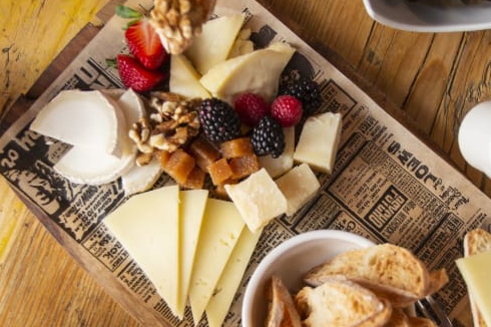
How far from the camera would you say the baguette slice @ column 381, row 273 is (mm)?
623 millimetres
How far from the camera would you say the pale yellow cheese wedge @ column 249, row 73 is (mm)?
668 millimetres
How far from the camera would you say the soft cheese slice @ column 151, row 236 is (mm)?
671 millimetres
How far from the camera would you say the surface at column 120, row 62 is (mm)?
677 millimetres
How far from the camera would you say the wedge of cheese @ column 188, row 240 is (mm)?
671 millimetres
